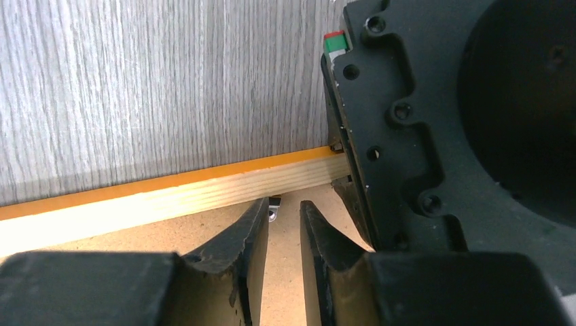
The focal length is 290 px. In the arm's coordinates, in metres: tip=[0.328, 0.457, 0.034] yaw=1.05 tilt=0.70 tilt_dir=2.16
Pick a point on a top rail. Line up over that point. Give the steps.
Top rail: pixel (170, 197)
Where the gripper would land: (278, 191)
Offset right in the picture ≈ -0.054 m
Offset up in the picture ≈ 0.004 m
Picture right, in the arm's axes = (cos(yaw), sin(yaw)) = (cos(1.05), sin(1.05)) = (0.498, 0.867)
Picture up, in the arm's axes = (-sin(yaw), cos(yaw)) = (-0.867, 0.498)
Move = offset right × picture right + offset up × picture up = -0.054 × (0.498, 0.867) + 0.004 × (-0.867, 0.498) = (-0.030, -0.045) m
New position = tip + move = (0.328, 0.457) + (-0.030, -0.045) = (0.298, 0.412) m
Length of the move = √((-0.030)² + (-0.045)²) = 0.054 m
Already lined up (within 0.02 m)? 0.054 ≥ 0.02, so no
